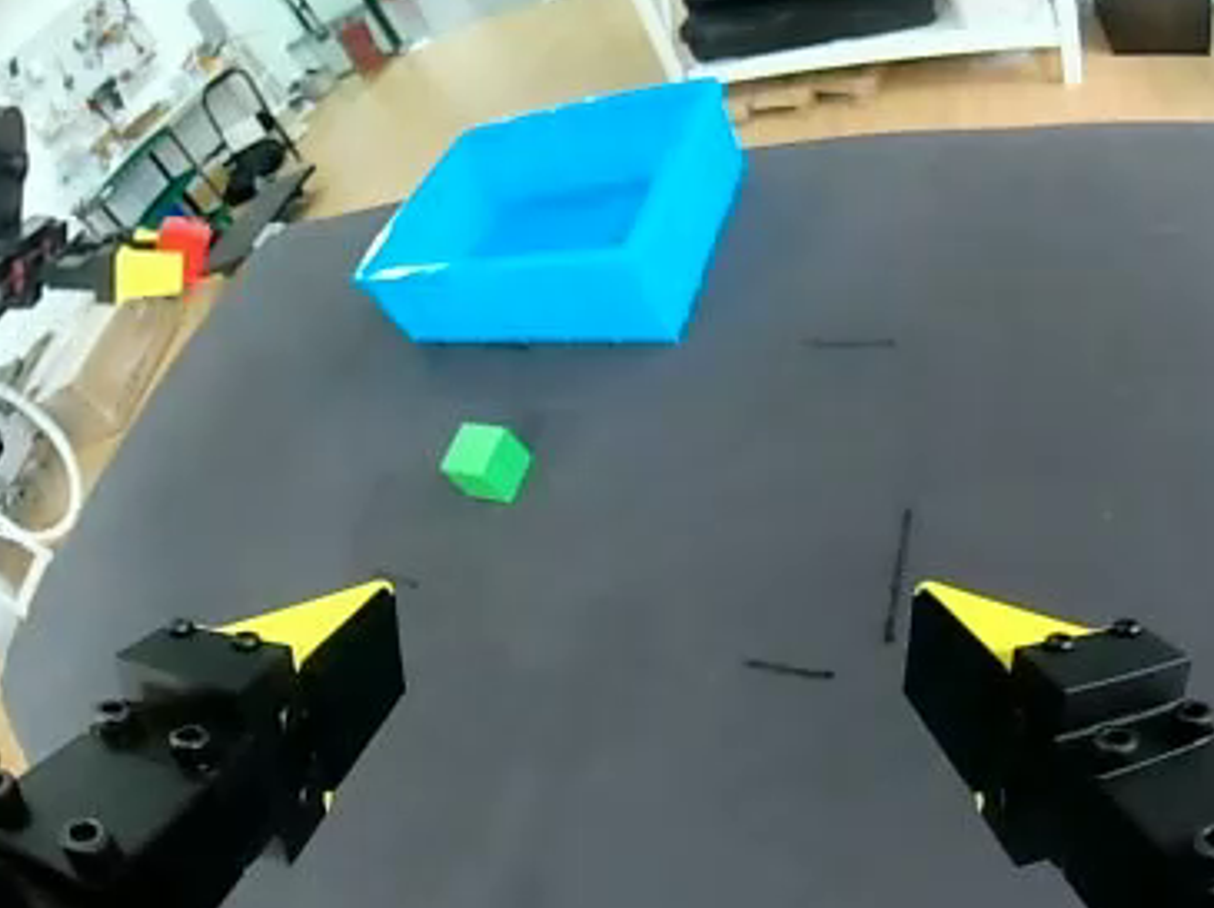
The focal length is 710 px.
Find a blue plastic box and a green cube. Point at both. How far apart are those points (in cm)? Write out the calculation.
Blue plastic box: pixel (563, 224), depth ≈ 51.0 cm
Green cube: pixel (490, 460), depth ≈ 34.6 cm
Offset in the image plane ≈ 15.0 cm
Depth offset = 51.0 - 34.6 = 16.4 cm
Distance = sqrt(offset in the image plane^2 + depth offset^2) = sqrt(15.0^2 + 16.4^2) = 22.2 cm
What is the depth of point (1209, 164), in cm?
31.9
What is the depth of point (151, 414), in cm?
62.1
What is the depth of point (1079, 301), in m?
0.304
